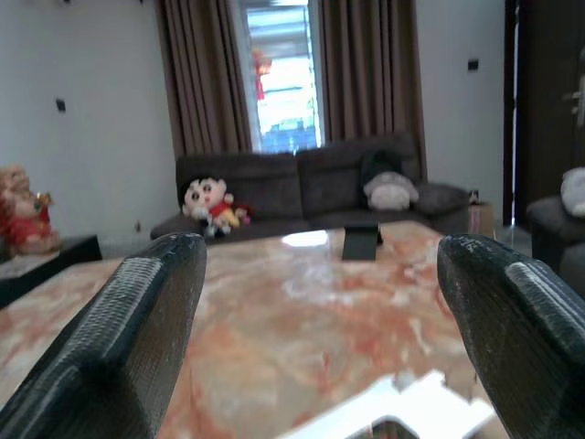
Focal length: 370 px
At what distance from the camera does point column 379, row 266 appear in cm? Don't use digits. sixty-four centimetres
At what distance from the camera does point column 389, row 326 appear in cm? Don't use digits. forty-five centimetres
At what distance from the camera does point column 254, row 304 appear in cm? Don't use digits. fifty-five centimetres
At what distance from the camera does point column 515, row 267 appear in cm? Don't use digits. seven centimetres
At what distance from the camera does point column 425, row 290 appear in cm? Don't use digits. fifty-three centimetres
